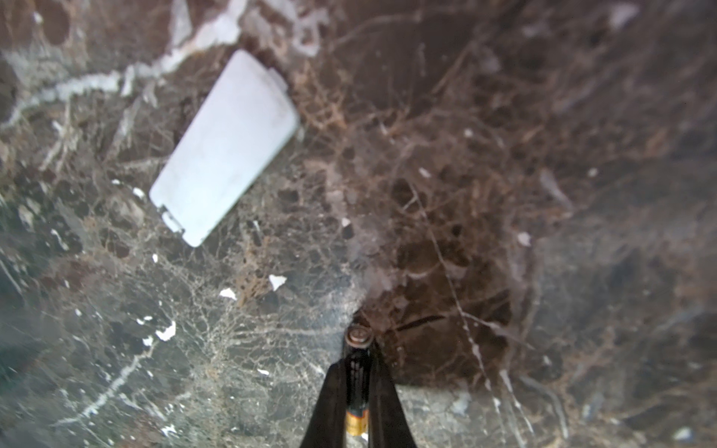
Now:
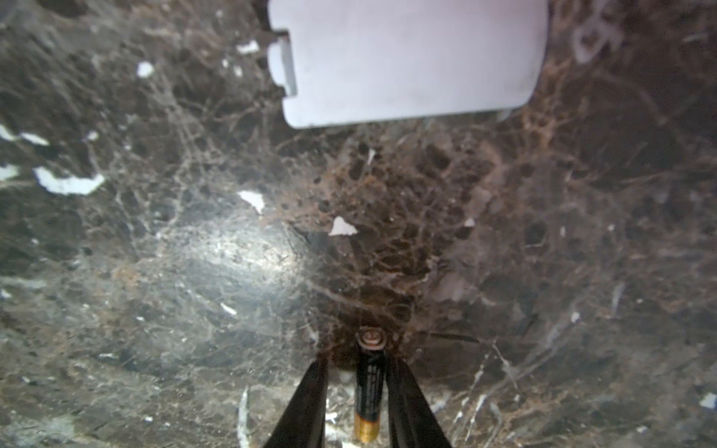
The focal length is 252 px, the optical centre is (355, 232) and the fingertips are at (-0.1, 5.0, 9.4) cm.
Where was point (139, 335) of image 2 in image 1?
[238, 409]
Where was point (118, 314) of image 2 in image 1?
[222, 398]
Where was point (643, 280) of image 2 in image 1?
[570, 148]
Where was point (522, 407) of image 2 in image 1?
[565, 369]
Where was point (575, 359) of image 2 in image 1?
[577, 283]
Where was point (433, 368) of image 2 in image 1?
[425, 360]
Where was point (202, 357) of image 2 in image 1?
[273, 413]
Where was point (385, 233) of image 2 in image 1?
[301, 267]
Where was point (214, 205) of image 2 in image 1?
[216, 308]
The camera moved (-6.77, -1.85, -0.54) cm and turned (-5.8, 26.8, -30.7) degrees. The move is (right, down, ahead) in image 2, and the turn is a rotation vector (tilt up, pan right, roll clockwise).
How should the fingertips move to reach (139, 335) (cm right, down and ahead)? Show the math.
In image 1: (238, 409)
Lens distortion: small
With the camera's turn undone = (238, 409) rotated by (5.8, -26.8, 30.7) degrees = (-71, 298)
Shift in x = -71 - 139 = -210 px
Pixels from centre = -71 - 355 = -426 px
Depth = (focal length * move right - pixels from centre * move ahead) / shift = (252 * (-6.77) - (-426) * (-0.54)) / (-210) = (-1706.04 - 230.04) / (-210) = -1936.08 / (-210) = 9.2 cm
Right of the camera ~ -8.0 cm
Down from the camera ~ 3.5 cm
From the fingertips = (right, down, depth) - fingertips = (-8.0, 3.5, 9.2) - (-0.1, 5.0, 9.4) = (-7.9, -1.5, -0.2) cm
Would the fingertips close on that exact spot? no
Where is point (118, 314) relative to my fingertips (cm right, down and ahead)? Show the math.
In image 1: (222, 398)
Lens distortion: small
With the camera's turn undone = (222, 398) rotated by (5.8, -26.8, 30.7) degrees = (-100, 274)
Shift in x = -100 - 118 = -218 px
Pixels from centre = -100 - 355 = -455 px
Depth = (focal length * move right - pixels from centre * move ahead) / shift = (252 * (-6.77) - (-455) * (-0.54)) / (-218) = (-1706.04 - 245.7) / (-218) = -1951.74 / (-218) = 9.0 cm
Right of the camera ~ -8.5 cm
Down from the camera ~ 2.7 cm
From the fingertips = (right, down, depth) - fingertips = (-8.5, 2.7, 9.0) - (-0.1, 5.0, 9.4) = (-8.4, -2.3, -0.4) cm
Would the fingertips close on that exact spot? no
